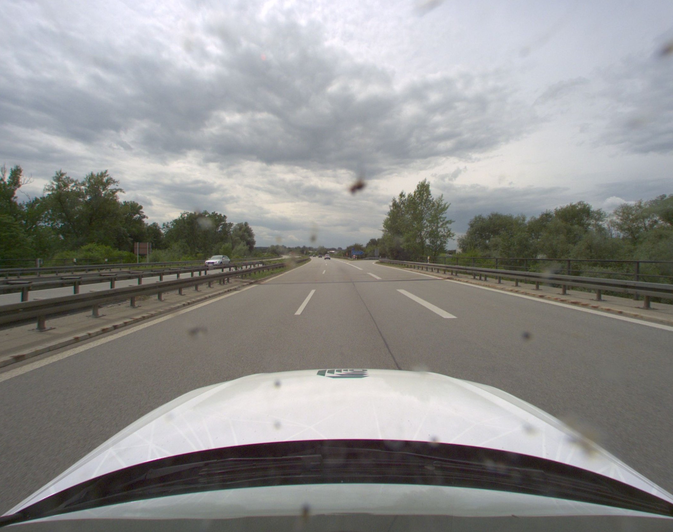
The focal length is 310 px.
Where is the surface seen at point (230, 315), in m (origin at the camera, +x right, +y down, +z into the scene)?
(-2.86, 1.31, 8.38)

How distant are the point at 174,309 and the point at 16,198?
75343mm

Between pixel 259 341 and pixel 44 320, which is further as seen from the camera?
pixel 44 320

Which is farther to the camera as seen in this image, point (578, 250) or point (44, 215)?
point (44, 215)

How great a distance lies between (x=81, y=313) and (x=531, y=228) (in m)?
70.1

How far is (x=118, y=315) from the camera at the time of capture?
7.97 meters

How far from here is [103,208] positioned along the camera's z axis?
196ft

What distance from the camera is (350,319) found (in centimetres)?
754

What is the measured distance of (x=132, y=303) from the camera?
939 cm

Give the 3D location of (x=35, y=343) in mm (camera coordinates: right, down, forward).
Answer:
(-5298, 1331, 5522)

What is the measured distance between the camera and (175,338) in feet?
20.0

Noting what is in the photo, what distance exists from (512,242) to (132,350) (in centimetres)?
5988

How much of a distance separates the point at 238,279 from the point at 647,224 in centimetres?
6188

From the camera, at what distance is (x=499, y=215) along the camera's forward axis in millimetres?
66614

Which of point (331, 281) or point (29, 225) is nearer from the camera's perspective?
point (331, 281)

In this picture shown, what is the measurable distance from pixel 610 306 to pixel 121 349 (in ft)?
35.6

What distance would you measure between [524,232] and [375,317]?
5468 cm

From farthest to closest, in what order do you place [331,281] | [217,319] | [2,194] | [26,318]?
[2,194] > [331,281] > [217,319] > [26,318]

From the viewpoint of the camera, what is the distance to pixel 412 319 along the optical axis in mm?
7287

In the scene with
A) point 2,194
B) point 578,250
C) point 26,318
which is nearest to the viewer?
point 26,318

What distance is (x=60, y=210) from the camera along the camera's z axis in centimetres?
5554

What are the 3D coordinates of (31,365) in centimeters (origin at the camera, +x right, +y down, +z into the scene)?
(-460, 147, 476)

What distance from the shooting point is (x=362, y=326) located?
21.9 feet
